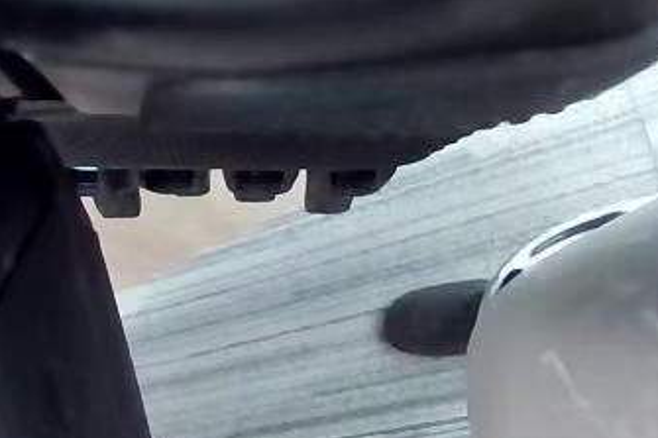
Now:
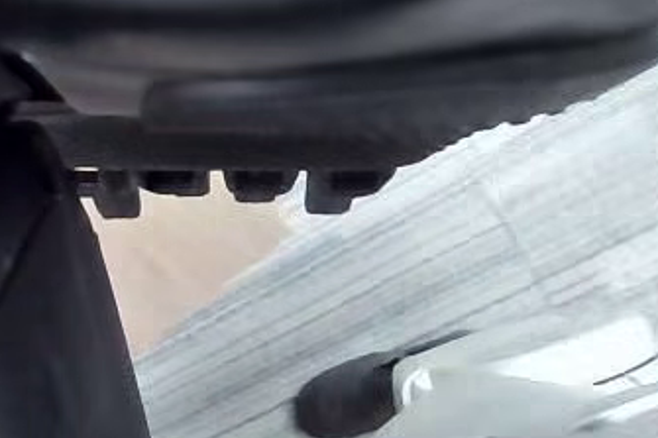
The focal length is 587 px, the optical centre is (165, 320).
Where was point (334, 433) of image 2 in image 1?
[420, 348]
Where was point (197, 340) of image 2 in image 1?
[298, 235]
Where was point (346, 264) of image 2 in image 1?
[474, 182]
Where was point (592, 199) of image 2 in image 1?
out of view
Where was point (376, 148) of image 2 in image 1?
on the gripper
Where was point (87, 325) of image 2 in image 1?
on the gripper
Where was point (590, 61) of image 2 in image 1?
on the gripper
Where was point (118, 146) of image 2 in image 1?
on the gripper
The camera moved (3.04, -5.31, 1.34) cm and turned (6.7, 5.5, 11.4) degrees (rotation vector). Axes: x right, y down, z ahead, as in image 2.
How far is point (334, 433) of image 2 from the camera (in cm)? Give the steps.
In image 1: (420, 348)
Lens distortion: small
With the camera's turn undone = (420, 348) rotated by (-6.7, -5.5, -11.4) degrees = (365, 370)
Disparity in y = 370 - 433 = -63 px
Pixels from centre = 370 - 320 = 50 px
Depth = (focal length * move down - pixels from centre * move ahead) / disparity = (587 * (-5.31) - 50 * 1.34) / (-63) = (-3116.97 - 67) / (-63) = -3183.97 / (-63) = 50.5 cm
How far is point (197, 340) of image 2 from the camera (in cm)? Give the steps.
In image 1: (298, 235)
Lens distortion: small
With the camera's turn undone = (298, 235) rotated by (-6.7, -5.5, -11.4) degrees = (227, 286)
Disparity in y = 286 - 340 = -54 px
Pixels from centre = 286 - 320 = -34 px
Depth = (focal length * move down - pixels from centre * move ahead) / disparity = (587 * (-5.31) - (-34) * 1.34) / (-54) = (-3116.97 - (-45.56)) / (-54) = -3071.41 / (-54) = 56.9 cm
